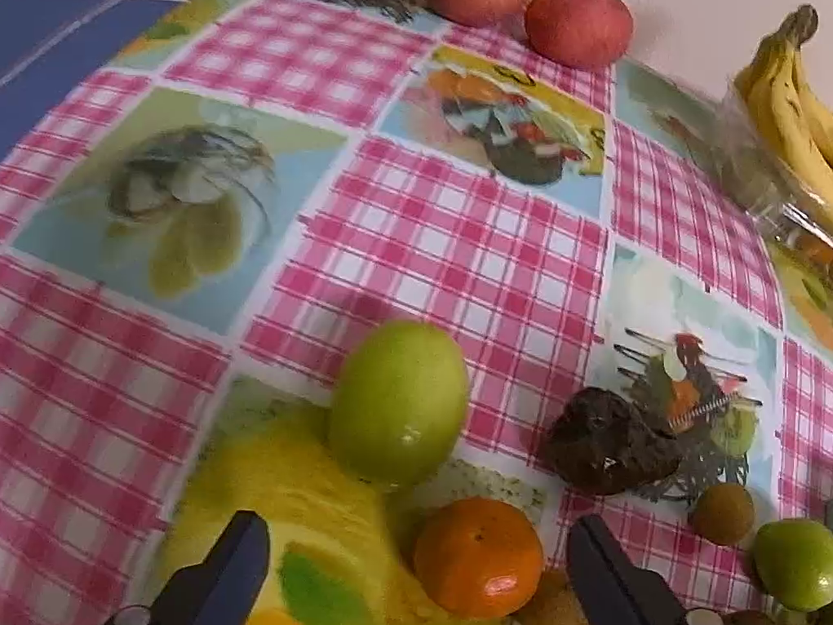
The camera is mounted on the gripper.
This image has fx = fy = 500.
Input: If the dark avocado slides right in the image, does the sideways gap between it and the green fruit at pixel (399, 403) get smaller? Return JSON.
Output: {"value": "no"}
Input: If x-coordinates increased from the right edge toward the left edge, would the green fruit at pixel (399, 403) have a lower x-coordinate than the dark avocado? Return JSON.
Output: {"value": "no"}
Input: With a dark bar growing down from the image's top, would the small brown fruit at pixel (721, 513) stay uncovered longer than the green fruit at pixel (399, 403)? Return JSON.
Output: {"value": "yes"}
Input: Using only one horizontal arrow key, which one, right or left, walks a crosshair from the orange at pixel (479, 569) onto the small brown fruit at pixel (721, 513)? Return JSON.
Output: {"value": "right"}
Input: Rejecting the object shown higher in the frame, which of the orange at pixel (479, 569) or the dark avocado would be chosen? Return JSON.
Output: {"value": "the orange"}
